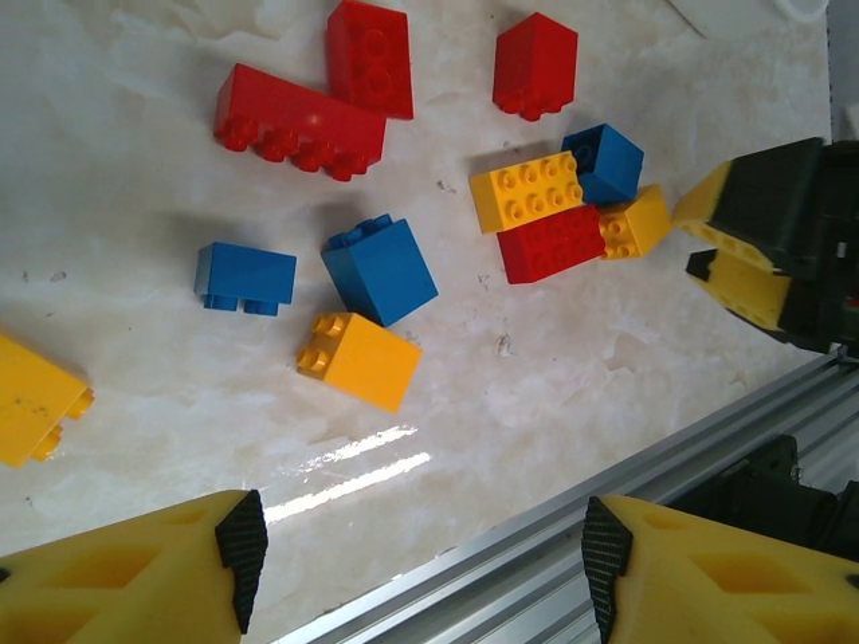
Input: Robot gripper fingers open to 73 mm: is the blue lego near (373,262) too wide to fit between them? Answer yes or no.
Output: no
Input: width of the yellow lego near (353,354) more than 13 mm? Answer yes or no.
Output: yes
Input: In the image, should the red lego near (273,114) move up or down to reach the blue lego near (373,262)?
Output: down
